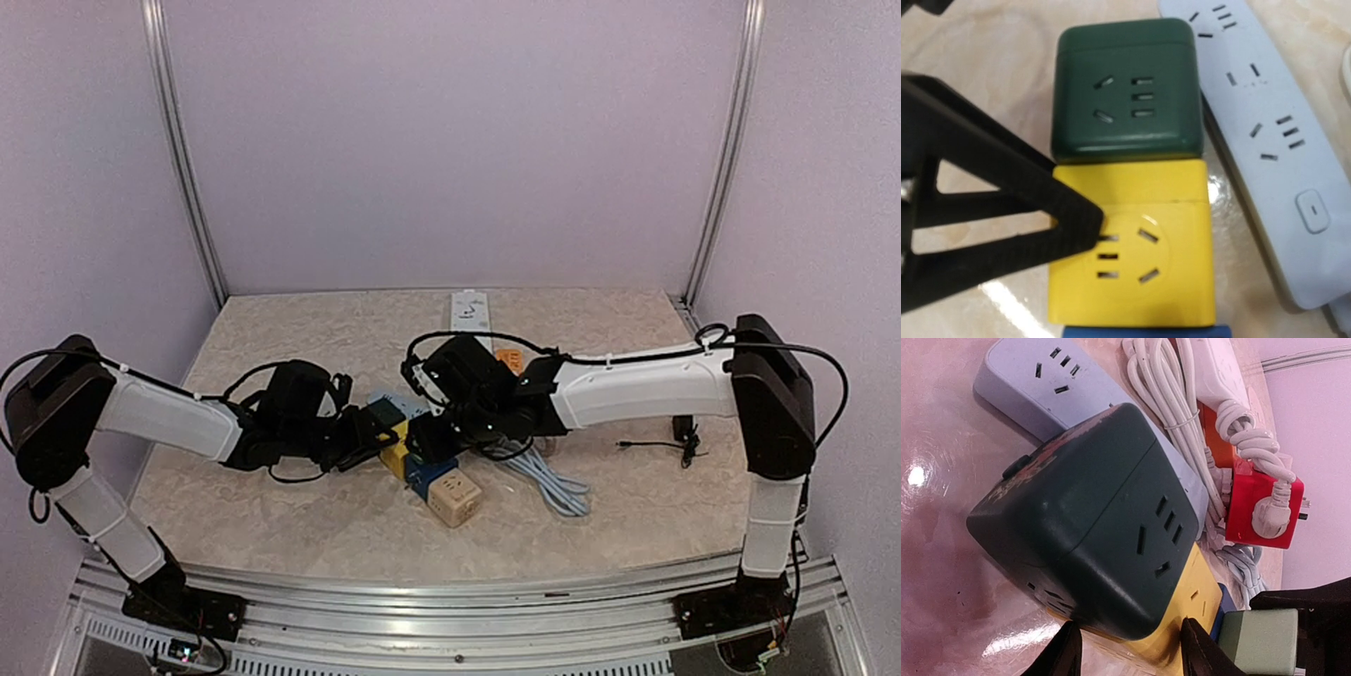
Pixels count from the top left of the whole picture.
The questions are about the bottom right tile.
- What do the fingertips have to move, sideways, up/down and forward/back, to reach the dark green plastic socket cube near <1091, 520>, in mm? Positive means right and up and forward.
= [-9, +61, -16]
